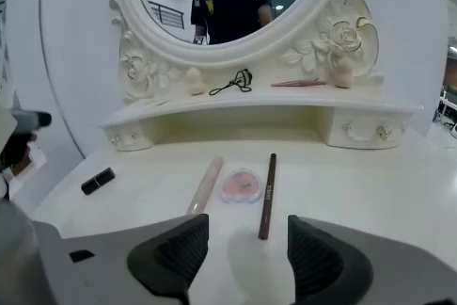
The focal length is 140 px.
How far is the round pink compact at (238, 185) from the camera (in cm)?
17.6
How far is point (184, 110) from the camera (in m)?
0.233
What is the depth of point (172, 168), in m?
0.233
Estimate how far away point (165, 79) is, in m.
0.320
